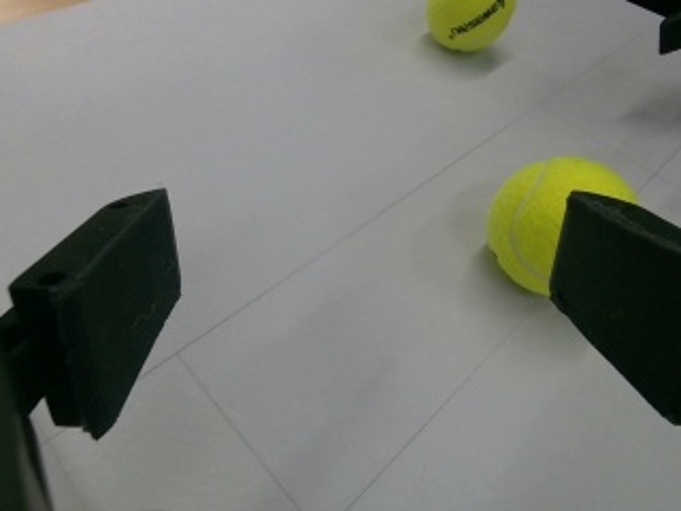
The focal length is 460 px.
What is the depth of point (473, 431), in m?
0.19
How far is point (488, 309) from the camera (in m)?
0.23
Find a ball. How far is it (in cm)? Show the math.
Position in the image: (535, 218)
Opposite edges: (500, 266), (599, 163)
Apparent size = √((599 - 500)² + (266 - 163)²) = 143 px
Actual size ≈ 6.2 cm
Depth = focal length · actual size / apparent size = 460 · 6.2 / 143 = 19.9 cm
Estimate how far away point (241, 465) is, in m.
0.17
